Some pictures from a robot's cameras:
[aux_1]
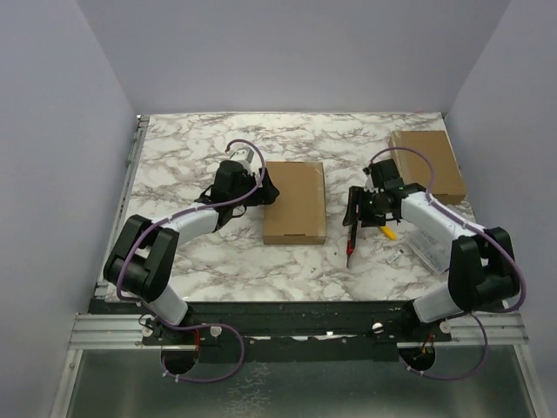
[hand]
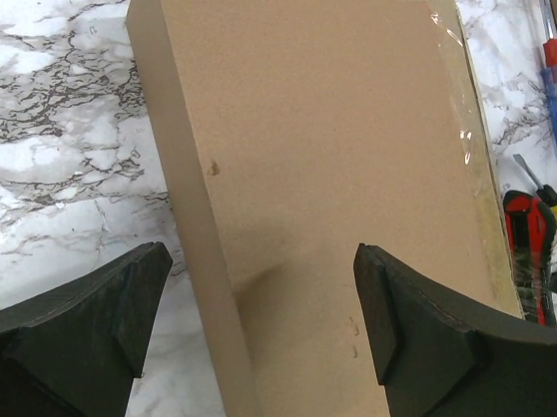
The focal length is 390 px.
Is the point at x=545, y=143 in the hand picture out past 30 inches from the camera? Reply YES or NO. NO.
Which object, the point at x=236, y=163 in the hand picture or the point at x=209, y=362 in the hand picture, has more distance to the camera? The point at x=209, y=362 in the hand picture.
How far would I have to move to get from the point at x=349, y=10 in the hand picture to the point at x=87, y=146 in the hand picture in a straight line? 5.8 inches.
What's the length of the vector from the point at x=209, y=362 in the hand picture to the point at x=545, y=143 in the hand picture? 14.9 inches.
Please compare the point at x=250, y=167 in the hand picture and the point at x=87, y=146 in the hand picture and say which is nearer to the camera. The point at x=250, y=167 in the hand picture.
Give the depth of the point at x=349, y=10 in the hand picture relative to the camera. 7.8 inches.
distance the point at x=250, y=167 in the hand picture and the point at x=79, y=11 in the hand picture 4.9 inches.
